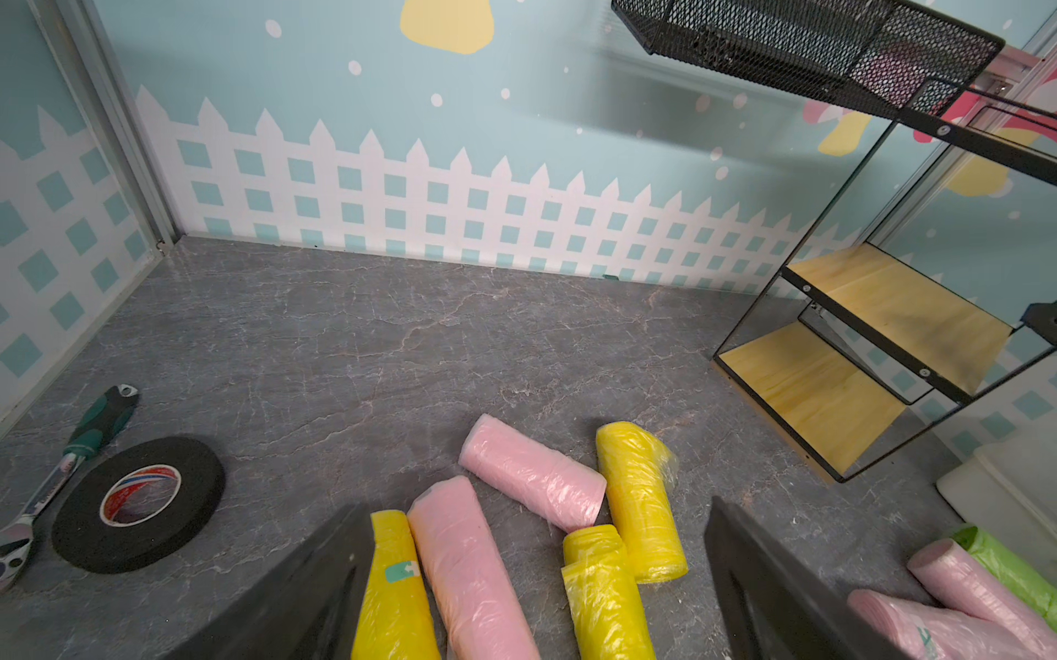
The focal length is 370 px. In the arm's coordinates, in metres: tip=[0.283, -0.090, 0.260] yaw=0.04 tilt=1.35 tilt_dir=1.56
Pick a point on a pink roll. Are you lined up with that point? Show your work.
Pink roll: pixel (468, 571)
Spot straight below the gripper: below the image
Offset right in the image ≈ -0.002 m
Offset up in the image ≈ 0.055 m
Image right, in the arm's axes = (cos(yaw), sin(yaw)) = (cos(0.04), sin(0.04)) = (0.999, 0.040)
Image up, in the arm's axes = (-sin(yaw), cos(yaw)) = (-0.040, 0.999)
Move = offset right · image right + offset up · image up = -0.002 · (0.999, 0.040) + 0.055 · (-0.040, 0.999) = (-0.004, 0.055) m
Target = tip + move = (0.283, -0.090) + (-0.004, 0.055) = (0.279, -0.035) m
Length of the move = √((-0.004)² + 0.055²) = 0.055 m
Lined up (within 0.02 m)? 0.055 ≥ 0.02, so no
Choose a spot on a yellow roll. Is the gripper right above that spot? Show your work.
Yellow roll: pixel (394, 589)
Spot straight below the gripper: below the image
Offset right in the image ≈ -0.050 m
Offset up in the image ≈ 0.043 m
Image right, in the arm's axes = (cos(yaw), sin(yaw)) = (cos(0.04), sin(0.04)) = (0.999, 0.040)
Image up, in the arm's axes = (-sin(yaw), cos(yaw)) = (-0.040, 0.999)
Move = offset right · image right + offset up · image up = -0.050 · (0.999, 0.040) + 0.043 · (-0.040, 0.999) = (-0.052, 0.041) m
Target = tip + move = (0.283, -0.090) + (-0.052, 0.041) = (0.231, -0.049) m
Length of the move = √((-0.052)² + 0.041²) = 0.066 m
Lined up (within 0.02 m)? 0.066 ≥ 0.02, so no
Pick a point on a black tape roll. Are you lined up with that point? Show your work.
Black tape roll: pixel (136, 506)
Spot straight below the gripper: below the image
Offset right in the image ≈ -0.253 m
Offset up in the image ≈ 0.089 m
Image right, in the arm's axes = (cos(yaw), sin(yaw)) = (cos(0.04), sin(0.04)) = (0.999, 0.040)
Image up, in the arm's axes = (-sin(yaw), cos(yaw)) = (-0.040, 0.999)
Move = offset right · image right + offset up · image up = -0.253 · (0.999, 0.040) + 0.089 · (-0.040, 0.999) = (-0.256, 0.079) m
Target = tip + move = (0.283, -0.090) + (-0.256, 0.079) = (0.027, -0.011) m
Length of the move = √((-0.256)² + 0.079²) = 0.268 m
Lined up (within 0.02 m)? 0.268 ≥ 0.02, so no
